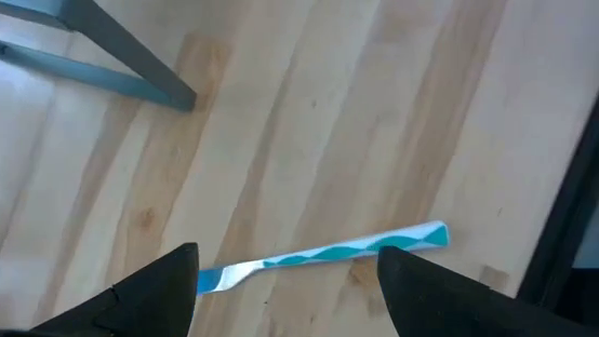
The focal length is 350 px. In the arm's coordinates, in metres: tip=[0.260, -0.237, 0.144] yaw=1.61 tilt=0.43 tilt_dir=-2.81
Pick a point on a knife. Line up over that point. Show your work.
Knife: at (324, 256)
Going straight down, the gripper lands at: (298, 237)
Gap right in the image ≈ 0.018 m
Gap up in the image ≈ -0.012 m
Image right, in the arm's axes = (cos(yaw), sin(yaw)) = (cos(1.61), sin(1.61)) = (-0.039, 0.999)
Image up, in the arm's axes = (-sin(yaw), cos(yaw)) = (-0.999, -0.039)
Move = gap right × image right + gap up × image up = 0.018 × (-0.039, 0.999) + (-0.012) × (-0.999, -0.039) = (0.011, 0.018) m
Goal = tip + move = (0.260, -0.237) + (0.011, 0.018) = (0.271, -0.219) m
Length of the move = √(0.011² + 0.018²) = 0.021 m
Lined up already (within 0.02 m)? 0.021 ≥ 0.02, so no
